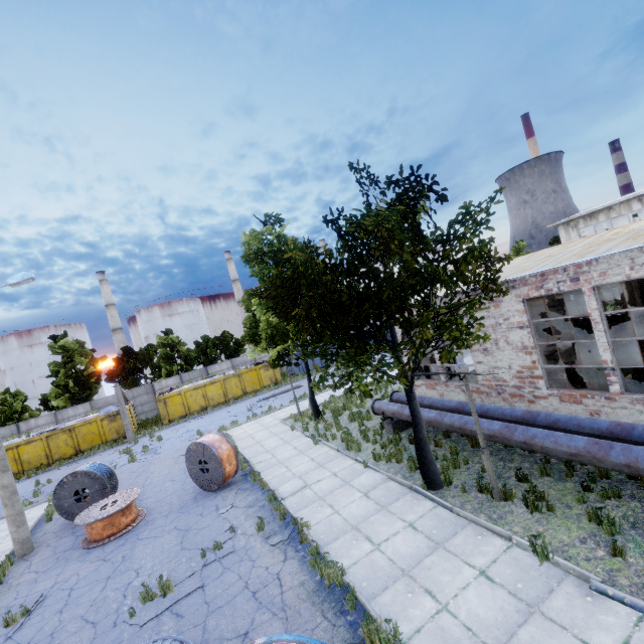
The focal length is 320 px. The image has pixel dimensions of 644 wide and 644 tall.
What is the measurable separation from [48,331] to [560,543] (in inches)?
2833

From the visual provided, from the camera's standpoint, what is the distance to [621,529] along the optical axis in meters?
6.12

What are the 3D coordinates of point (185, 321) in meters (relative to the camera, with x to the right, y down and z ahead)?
(-27.66, -0.10, 65.31)

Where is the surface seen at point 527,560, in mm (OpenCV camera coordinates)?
(3847, 4468, 6020)

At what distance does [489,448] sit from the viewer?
10.3m

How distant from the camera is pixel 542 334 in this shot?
21969mm

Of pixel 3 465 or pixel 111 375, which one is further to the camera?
pixel 111 375

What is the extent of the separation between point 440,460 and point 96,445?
28542 millimetres

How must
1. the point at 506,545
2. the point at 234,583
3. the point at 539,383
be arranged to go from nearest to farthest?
1. the point at 506,545
2. the point at 234,583
3. the point at 539,383

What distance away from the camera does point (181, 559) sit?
8.95 metres

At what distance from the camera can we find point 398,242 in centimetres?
891

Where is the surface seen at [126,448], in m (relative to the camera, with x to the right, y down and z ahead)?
(-13.75, 8.87, 22.62)

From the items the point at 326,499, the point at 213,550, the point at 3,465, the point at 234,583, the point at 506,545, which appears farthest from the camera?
the point at 3,465

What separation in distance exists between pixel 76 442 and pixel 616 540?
108 feet

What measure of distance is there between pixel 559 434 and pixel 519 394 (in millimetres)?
4294

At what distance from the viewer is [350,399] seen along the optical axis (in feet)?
61.7

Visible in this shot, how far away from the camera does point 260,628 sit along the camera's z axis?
6172 mm

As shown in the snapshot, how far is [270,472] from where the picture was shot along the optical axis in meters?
13.0

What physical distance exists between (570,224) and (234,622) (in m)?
34.7

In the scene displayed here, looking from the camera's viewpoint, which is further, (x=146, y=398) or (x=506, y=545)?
(x=146, y=398)

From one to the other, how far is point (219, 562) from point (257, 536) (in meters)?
1.09

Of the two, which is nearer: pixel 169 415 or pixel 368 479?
pixel 368 479

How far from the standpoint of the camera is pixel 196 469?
12945 mm
